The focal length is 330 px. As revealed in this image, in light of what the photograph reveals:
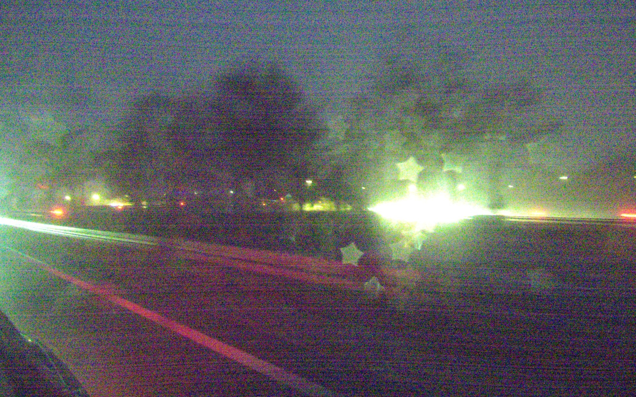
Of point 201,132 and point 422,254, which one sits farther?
point 201,132

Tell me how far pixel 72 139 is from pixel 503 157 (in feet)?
127

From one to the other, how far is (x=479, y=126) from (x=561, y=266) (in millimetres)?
18303

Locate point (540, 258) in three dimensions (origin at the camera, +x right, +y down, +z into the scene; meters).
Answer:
(5.95, 1.56, 8.63)

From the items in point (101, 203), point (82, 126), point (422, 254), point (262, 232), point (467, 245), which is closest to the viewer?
point (422, 254)

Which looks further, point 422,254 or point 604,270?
point 422,254

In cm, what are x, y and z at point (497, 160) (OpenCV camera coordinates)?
(1748, -339, 3128)

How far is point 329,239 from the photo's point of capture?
13.7m

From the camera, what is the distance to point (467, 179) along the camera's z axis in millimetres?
36912

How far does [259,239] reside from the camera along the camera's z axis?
1383cm

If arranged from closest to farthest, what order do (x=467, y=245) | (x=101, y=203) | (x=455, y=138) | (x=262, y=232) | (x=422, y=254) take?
(x=422, y=254) → (x=467, y=245) → (x=262, y=232) → (x=455, y=138) → (x=101, y=203)

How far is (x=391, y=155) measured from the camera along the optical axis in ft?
126

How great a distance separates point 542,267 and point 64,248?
13308 mm

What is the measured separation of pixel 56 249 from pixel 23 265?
251 cm

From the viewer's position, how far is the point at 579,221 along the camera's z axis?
39725 mm

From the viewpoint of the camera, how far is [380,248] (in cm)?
1063

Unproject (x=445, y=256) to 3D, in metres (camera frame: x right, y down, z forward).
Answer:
(3.72, 1.63, 9.31)

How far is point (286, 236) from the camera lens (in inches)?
609

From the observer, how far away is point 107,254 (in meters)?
10.0

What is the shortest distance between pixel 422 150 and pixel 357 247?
1789 centimetres

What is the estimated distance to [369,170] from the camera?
3254 cm

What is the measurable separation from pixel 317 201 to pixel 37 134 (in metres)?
37.2

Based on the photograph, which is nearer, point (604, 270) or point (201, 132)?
point (604, 270)
